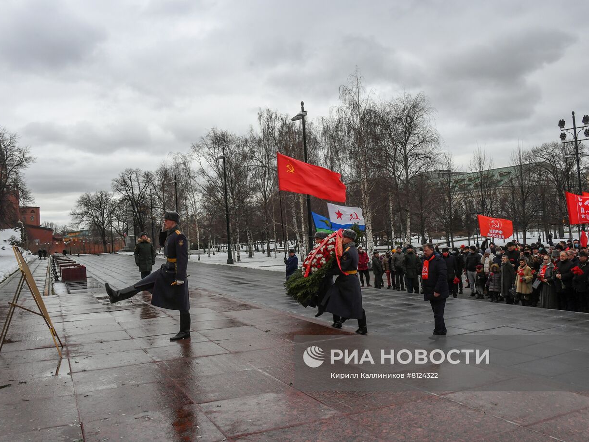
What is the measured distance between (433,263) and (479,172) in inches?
1684

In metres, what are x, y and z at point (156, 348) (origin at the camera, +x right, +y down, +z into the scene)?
(-1.88, 1.73, 6.64)

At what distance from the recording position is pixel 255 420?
4004 millimetres

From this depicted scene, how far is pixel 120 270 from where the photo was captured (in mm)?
31119

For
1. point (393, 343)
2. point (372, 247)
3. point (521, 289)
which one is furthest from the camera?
point (372, 247)

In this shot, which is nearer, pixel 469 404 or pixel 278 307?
pixel 469 404

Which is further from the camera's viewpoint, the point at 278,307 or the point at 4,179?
the point at 4,179

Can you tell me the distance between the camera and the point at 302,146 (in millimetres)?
35969

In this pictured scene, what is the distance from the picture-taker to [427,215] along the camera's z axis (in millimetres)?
44976

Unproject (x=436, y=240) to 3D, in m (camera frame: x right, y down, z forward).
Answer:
(23.02, 3.09, 79.33)

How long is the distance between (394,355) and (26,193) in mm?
52260

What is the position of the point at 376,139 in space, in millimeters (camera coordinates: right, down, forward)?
(5374, -5331, 31846)

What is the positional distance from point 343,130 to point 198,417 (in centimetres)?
3221

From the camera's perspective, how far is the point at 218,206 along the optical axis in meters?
45.6

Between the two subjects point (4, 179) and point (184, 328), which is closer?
point (184, 328)

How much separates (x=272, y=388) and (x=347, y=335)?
2.78 meters

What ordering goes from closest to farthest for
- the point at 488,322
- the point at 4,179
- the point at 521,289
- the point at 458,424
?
the point at 458,424
the point at 488,322
the point at 521,289
the point at 4,179

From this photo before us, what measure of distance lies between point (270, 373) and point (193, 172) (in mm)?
52452

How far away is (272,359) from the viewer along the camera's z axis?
5.95 metres

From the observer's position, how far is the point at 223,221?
61.1 metres

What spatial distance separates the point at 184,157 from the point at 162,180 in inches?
508

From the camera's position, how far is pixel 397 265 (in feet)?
52.1

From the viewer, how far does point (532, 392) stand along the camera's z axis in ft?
15.1
